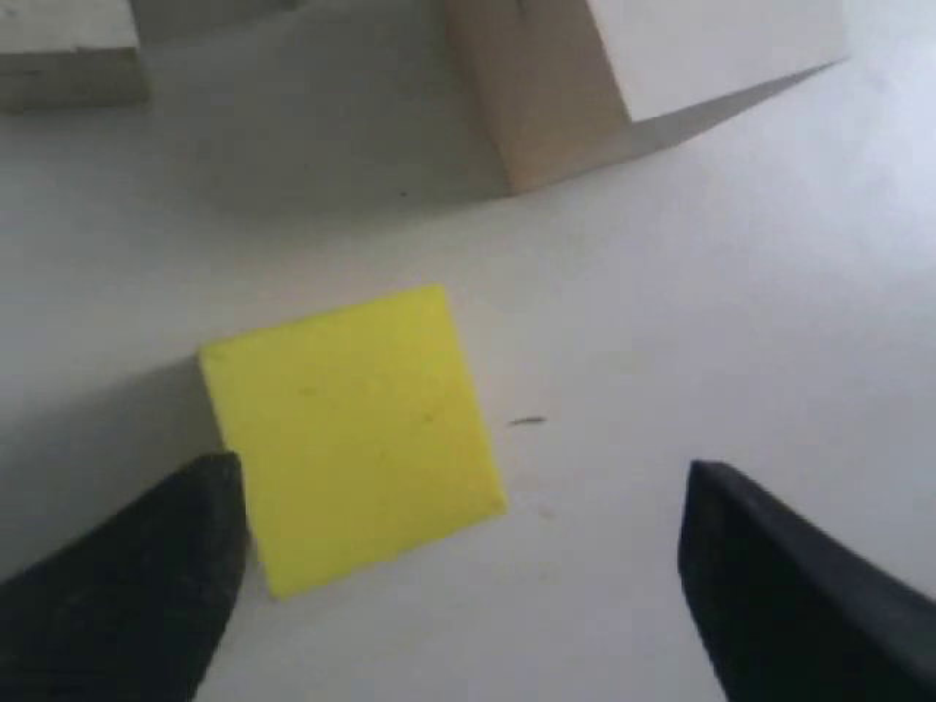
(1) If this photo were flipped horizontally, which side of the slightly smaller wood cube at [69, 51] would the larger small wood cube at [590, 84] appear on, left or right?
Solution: Left
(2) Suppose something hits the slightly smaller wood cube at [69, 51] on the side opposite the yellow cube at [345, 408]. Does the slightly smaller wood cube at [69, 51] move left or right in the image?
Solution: Right
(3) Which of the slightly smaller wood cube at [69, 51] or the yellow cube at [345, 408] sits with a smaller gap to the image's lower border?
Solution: The yellow cube
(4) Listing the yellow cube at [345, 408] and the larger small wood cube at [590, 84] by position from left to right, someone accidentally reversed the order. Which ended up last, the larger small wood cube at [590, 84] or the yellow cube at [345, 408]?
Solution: The yellow cube
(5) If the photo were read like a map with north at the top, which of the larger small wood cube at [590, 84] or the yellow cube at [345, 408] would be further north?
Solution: The larger small wood cube
